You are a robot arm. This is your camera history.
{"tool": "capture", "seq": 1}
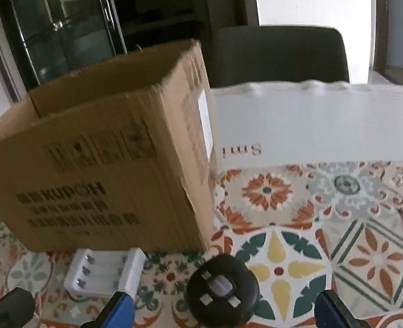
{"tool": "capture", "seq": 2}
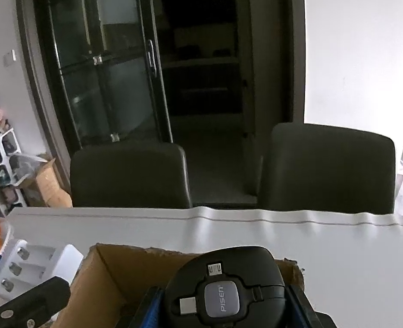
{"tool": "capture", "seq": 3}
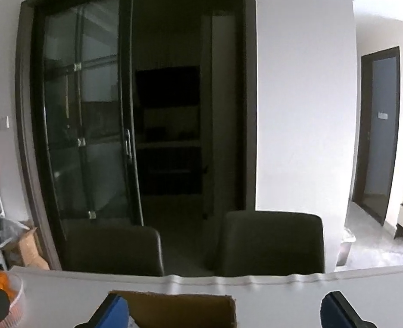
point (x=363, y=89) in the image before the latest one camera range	110 cm
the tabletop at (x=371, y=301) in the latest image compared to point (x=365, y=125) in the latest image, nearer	The tabletop at (x=371, y=301) in the latest image
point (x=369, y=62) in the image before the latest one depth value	103 cm
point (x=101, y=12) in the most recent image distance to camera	146 cm
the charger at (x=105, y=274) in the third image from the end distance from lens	22 cm
